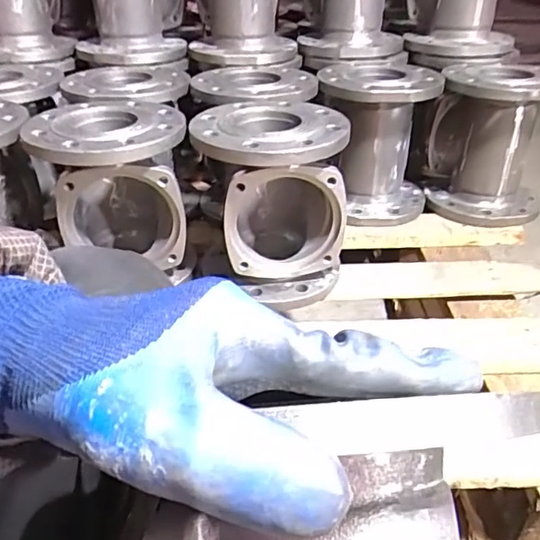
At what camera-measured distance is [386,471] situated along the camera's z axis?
0.661ft

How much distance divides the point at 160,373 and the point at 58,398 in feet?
0.11

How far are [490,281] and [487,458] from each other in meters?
0.32

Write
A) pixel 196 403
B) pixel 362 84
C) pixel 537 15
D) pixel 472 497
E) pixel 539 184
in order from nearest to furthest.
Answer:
pixel 196 403, pixel 472 497, pixel 362 84, pixel 539 184, pixel 537 15

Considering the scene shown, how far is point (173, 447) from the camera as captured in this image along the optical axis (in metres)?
0.15

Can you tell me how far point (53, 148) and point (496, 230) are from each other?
2.154 feet

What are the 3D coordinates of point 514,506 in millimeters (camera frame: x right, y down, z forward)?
(262, 254, 583)

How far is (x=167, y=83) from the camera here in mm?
813

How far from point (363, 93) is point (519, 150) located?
0.27m

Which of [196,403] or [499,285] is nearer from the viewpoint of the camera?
[196,403]

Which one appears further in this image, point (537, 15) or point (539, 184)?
point (537, 15)

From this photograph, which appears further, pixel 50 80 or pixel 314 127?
pixel 50 80

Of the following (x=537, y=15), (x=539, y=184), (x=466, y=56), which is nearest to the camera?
(x=466, y=56)

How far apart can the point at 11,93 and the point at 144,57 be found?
236 millimetres

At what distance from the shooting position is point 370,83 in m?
0.78

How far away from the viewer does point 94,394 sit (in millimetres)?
158

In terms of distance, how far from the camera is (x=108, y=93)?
76.2cm

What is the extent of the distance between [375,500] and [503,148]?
771 millimetres

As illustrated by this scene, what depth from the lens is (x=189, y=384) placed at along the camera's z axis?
0.520 feet

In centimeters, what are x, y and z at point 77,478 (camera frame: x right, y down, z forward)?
(-8.9, 9.6, 25.2)

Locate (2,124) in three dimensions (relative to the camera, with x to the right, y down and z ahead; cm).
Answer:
(-33.3, -18.1, 67.6)

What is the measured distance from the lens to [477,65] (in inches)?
33.87

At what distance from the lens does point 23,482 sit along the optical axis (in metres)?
0.24
